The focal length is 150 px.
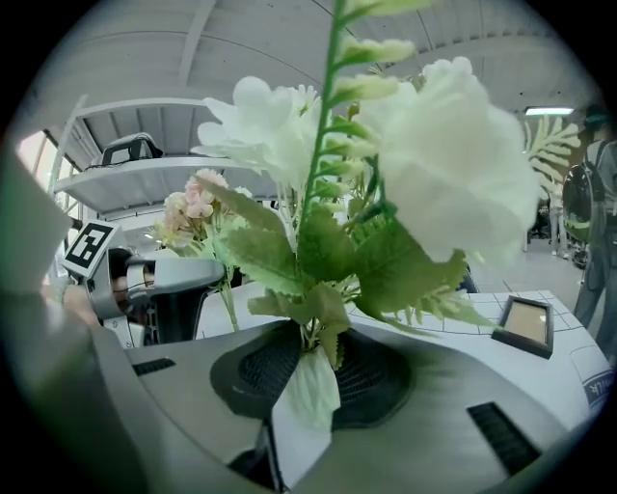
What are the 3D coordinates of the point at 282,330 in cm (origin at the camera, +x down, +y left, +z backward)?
(5.5, 1.9, -8.8)

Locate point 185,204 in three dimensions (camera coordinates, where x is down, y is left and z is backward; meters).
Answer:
(-0.060, 0.173, -0.158)

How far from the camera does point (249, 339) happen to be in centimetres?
7.0

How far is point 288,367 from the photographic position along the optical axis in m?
0.088

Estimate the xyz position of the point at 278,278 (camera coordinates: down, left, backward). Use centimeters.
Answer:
(2.0, 2.2, -9.3)

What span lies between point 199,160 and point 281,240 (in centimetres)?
83.6

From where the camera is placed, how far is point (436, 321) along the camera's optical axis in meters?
0.226

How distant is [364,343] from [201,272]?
0.509 ft

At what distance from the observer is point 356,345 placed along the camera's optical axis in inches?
2.82

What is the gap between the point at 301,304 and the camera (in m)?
0.092

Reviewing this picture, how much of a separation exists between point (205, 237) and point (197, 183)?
0.081m

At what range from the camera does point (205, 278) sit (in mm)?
129

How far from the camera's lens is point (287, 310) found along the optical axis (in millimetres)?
95

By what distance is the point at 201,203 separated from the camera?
0.165m

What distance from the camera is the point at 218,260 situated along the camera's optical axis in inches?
6.48
